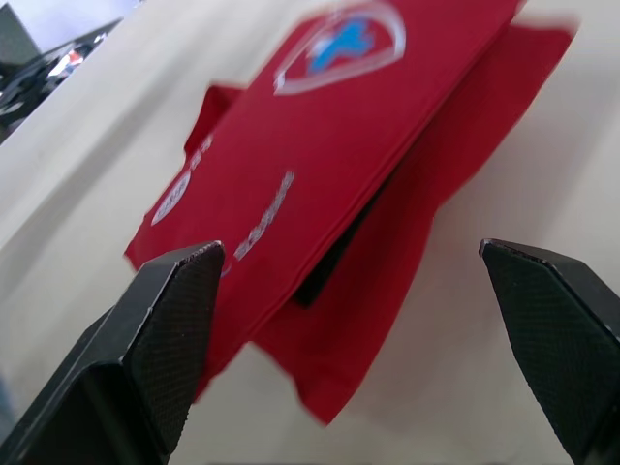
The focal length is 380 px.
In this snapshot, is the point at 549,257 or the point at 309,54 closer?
the point at 549,257

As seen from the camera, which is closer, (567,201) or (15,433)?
(15,433)

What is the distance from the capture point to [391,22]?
16.2 centimetres

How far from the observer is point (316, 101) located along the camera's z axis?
15.7cm

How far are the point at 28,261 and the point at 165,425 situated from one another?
382 mm

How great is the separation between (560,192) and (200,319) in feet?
0.496

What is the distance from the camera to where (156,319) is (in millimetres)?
62

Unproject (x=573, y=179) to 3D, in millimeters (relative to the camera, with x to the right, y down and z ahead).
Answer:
(109, -23, 156)

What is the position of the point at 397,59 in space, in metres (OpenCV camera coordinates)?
(0.034, -0.068, 0.147)

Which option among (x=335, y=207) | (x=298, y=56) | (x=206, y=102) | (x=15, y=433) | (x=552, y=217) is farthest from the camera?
(x=206, y=102)

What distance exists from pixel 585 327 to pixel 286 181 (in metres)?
0.100

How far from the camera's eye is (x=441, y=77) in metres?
0.129

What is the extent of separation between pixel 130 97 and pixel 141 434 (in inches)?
19.38

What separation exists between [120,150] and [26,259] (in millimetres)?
138

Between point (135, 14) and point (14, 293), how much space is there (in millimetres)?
599

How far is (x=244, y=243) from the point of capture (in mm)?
132

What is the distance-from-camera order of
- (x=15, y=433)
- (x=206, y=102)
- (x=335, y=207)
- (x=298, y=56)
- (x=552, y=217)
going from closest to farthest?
(x=15, y=433) < (x=335, y=207) < (x=552, y=217) < (x=298, y=56) < (x=206, y=102)

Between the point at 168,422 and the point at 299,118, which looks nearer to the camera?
the point at 168,422

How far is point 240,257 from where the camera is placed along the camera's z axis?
128 millimetres

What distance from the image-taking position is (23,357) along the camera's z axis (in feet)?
0.907

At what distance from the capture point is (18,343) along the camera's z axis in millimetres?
289

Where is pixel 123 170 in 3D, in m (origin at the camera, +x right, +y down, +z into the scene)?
(-0.183, -0.062, 0.366)

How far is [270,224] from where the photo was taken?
0.130 metres
